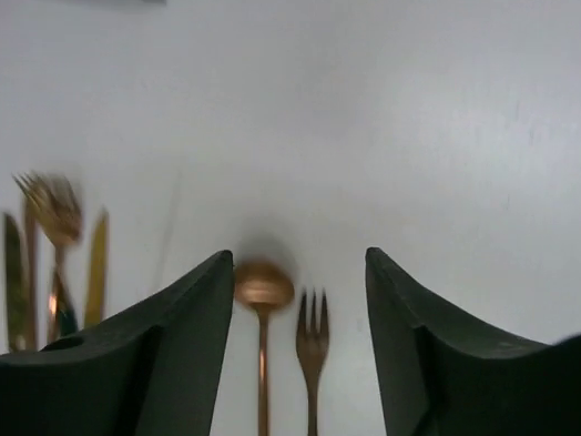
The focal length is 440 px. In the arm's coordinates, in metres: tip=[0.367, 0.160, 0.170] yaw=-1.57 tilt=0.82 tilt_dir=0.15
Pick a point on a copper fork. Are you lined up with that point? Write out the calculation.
Copper fork: at (311, 336)
Spot straight below the gripper: (345, 214)
Offset right in the image ~ -0.025 m
Offset up in the image ~ -0.087 m
Image right, in the arm's axes = (cos(yaw), sin(yaw)) = (cos(-1.57), sin(-1.57)) = (0.001, -1.000)
Image up, in the arm's axes = (-sin(yaw), cos(yaw)) = (1.000, 0.001)
Move = offset right * image right + offset up * image up = -0.025 * (0.001, -1.000) + (-0.087) * (1.000, 0.001) = (-0.087, 0.025) m
New position = tip + move = (0.367, 0.160) + (-0.087, 0.025) = (0.280, 0.185) m
Distance to move = sqrt((-0.087)**2 + 0.025**2) = 0.091 m
Lined up (within 0.02 m)? 0.091 >= 0.02, so no
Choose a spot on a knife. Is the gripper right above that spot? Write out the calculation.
Knife: at (99, 243)
Spot straight below the gripper: (345, 214)
Offset right in the image ~ -0.190 m
Offset up in the image ~ -0.023 m
Image right, in the arm's axes = (cos(yaw), sin(yaw)) = (cos(-1.57), sin(-1.57)) = (0.001, -1.000)
Image up, in the arm's axes = (-sin(yaw), cos(yaw)) = (1.000, 0.001)
Move = offset right * image right + offset up * image up = -0.190 * (0.001, -1.000) + (-0.023) * (1.000, 0.001) = (-0.023, 0.190) m
New position = tip + move = (0.367, 0.160) + (-0.023, 0.190) = (0.344, 0.350) m
Distance to move = sqrt((-0.023)**2 + 0.190**2) = 0.191 m
Lined up (within 0.02 m)? 0.191 >= 0.02, so no
